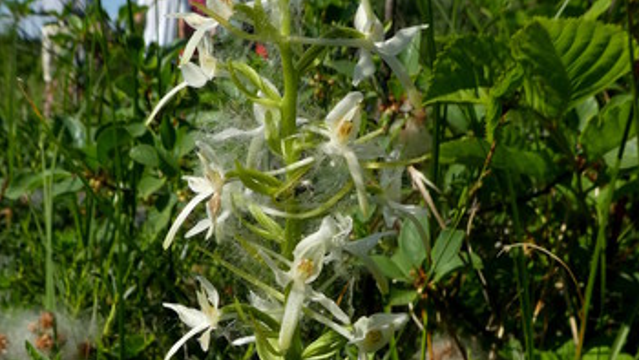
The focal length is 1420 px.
1. Is the breadth of the green leaf @ [568, 61] smaller than 2 centimeters? Return a boolean.
False
